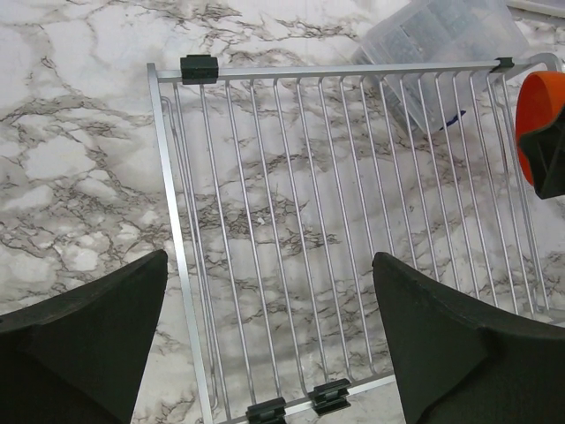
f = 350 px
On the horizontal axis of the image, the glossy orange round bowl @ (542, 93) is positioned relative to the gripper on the right.
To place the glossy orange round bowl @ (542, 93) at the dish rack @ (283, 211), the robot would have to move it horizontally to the left in the image.
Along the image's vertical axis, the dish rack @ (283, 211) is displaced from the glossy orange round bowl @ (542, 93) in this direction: down.
